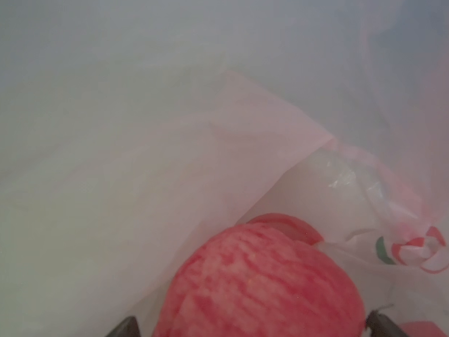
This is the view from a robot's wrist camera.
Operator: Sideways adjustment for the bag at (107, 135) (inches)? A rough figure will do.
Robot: left: 4
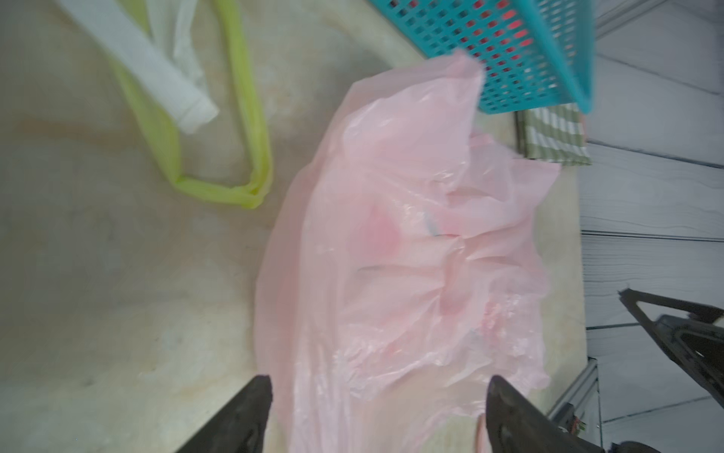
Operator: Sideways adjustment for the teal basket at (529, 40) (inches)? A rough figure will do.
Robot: right: 5
